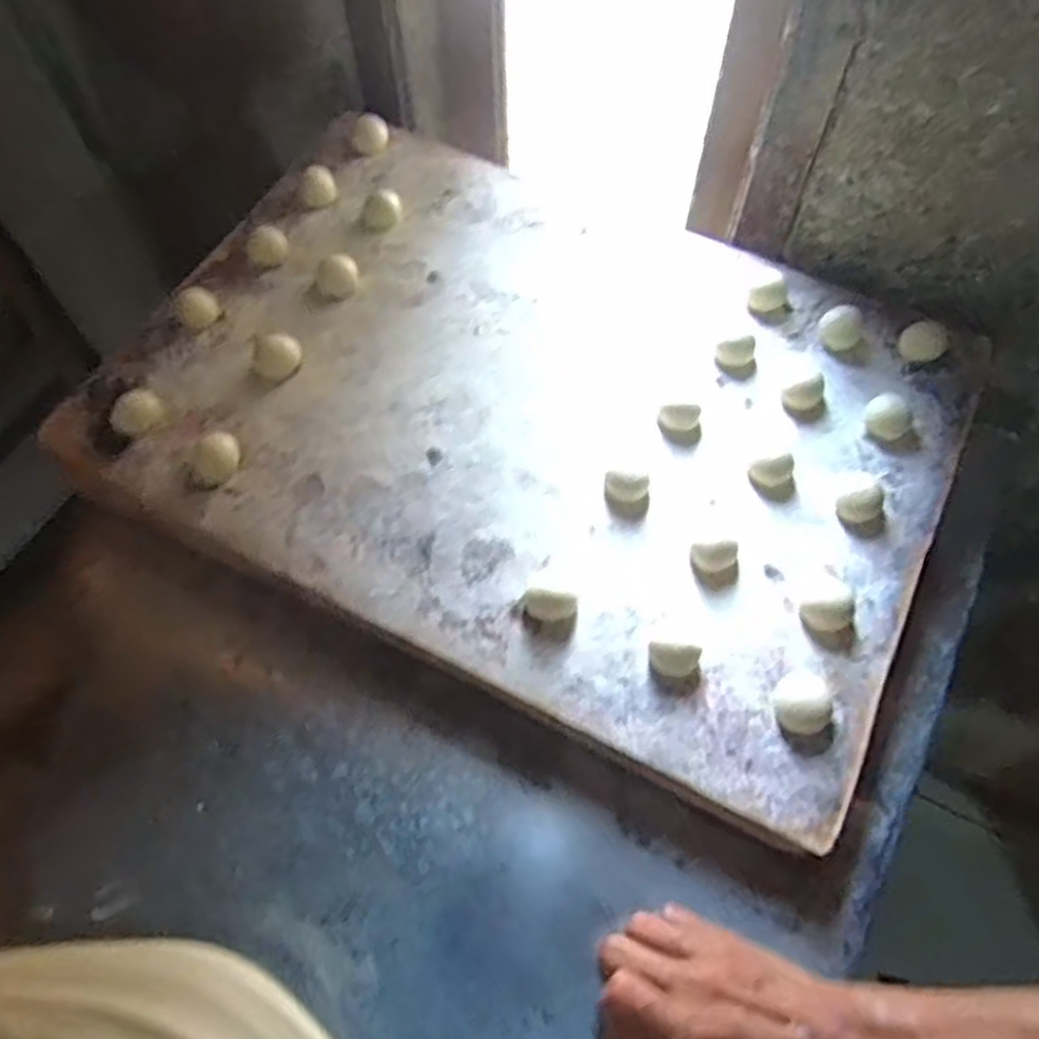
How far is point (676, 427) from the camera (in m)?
0.564
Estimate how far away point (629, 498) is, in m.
0.535
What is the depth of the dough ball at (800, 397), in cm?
57.2
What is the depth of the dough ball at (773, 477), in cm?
54.8
